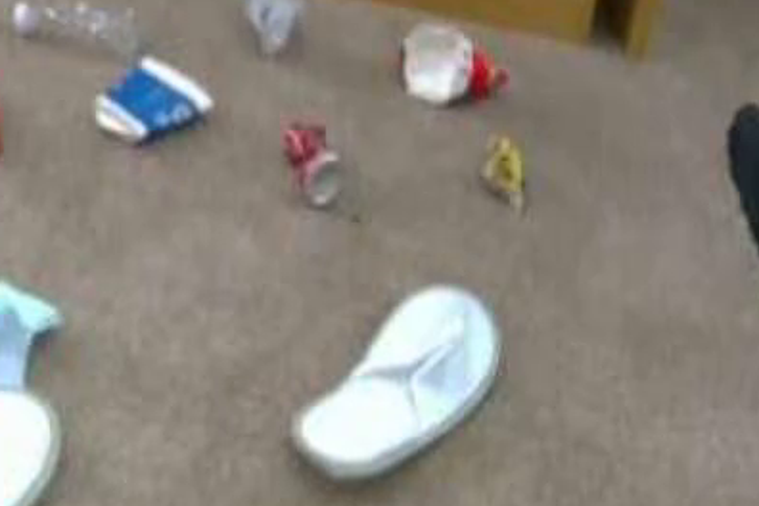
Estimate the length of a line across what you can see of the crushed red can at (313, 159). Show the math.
Physical span ≈ 10.0 cm
Opposite edges: (300, 123), (330, 206)
Apparent span = √((330 - 300)² + (206 - 123)²) = 88 px
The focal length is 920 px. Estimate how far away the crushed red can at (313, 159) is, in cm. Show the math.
Distance = focal length · physical span / apparent span = 920 · 10.0 / 88 = 104.5 cm
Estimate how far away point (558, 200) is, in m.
1.138
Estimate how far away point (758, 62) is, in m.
1.543
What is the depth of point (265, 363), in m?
0.863
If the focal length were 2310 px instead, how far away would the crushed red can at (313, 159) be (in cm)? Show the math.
Distance = focal length · physical span / apparent span = 2310 · 10.0 / 88 = 262.5 cm
